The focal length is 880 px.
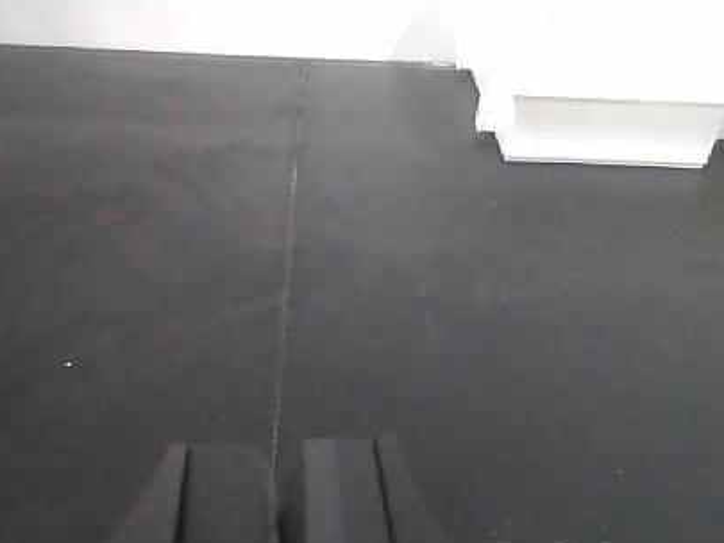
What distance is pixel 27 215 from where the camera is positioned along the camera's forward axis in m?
0.49

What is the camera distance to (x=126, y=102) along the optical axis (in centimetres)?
64.4

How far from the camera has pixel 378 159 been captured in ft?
1.93

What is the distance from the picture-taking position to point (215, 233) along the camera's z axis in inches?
19.32

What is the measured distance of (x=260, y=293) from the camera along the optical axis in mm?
441

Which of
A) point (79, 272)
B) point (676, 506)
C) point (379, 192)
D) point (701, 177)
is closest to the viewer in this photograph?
point (676, 506)

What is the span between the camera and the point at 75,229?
1.575ft

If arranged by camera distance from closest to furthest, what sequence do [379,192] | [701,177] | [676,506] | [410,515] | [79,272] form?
[410,515] → [676,506] → [79,272] → [379,192] → [701,177]

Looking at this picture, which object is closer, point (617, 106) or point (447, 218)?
point (447, 218)

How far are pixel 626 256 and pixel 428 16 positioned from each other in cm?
33.2

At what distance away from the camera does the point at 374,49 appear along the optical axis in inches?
29.95

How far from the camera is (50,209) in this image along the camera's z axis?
49.8cm

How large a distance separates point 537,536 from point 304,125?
379 mm

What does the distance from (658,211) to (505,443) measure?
243 mm

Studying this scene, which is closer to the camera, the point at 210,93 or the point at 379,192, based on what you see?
the point at 379,192

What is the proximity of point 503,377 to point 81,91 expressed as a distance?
16.37 inches

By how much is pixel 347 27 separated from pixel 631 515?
519 mm

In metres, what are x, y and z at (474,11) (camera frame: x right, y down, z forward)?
(0.090, -0.211, 0.738)

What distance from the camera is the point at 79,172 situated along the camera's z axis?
1.776 ft

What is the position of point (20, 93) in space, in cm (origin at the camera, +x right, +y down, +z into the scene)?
(-25.3, -13.2, 64.3)

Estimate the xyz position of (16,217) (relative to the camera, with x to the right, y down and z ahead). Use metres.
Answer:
(-0.194, -0.031, 0.487)

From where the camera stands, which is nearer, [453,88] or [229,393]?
[229,393]

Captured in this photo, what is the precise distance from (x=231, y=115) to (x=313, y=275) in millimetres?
227
